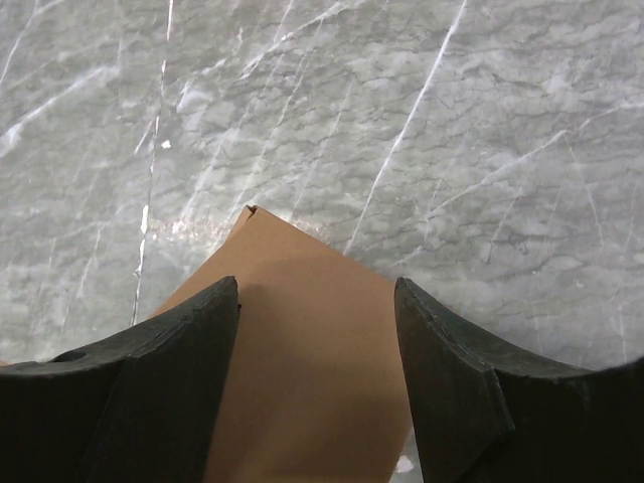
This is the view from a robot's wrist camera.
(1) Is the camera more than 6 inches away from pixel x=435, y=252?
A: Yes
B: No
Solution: A
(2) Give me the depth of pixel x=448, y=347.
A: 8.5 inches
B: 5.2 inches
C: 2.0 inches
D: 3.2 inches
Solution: D
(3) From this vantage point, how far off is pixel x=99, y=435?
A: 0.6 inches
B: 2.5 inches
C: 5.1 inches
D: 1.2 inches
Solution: B
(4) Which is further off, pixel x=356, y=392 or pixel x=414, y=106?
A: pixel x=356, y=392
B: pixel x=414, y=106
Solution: B
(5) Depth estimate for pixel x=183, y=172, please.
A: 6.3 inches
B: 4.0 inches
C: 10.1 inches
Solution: C
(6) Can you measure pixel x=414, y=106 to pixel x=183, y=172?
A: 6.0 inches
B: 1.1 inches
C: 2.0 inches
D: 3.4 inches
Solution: A
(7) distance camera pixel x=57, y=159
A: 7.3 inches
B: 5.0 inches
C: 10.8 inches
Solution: C
